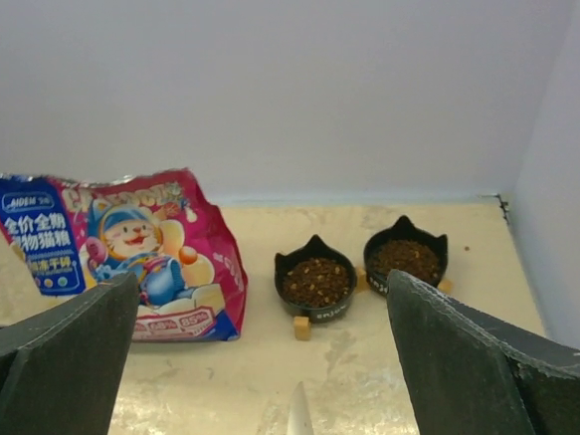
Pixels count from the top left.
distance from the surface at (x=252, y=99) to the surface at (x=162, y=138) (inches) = 8.1
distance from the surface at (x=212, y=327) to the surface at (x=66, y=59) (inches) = 21.2
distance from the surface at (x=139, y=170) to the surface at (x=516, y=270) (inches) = 28.9
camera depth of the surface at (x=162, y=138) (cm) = 84.1
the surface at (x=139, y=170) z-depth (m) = 0.901
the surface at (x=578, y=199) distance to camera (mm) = 594
